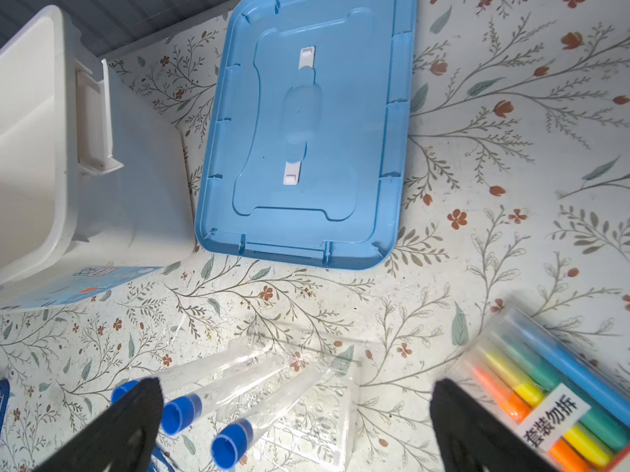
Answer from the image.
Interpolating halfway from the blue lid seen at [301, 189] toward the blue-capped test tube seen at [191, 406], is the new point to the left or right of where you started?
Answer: left
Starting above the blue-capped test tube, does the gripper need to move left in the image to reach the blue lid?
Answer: no
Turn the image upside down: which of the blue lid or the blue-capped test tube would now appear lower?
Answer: the blue lid
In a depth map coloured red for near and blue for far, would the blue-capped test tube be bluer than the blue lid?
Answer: no
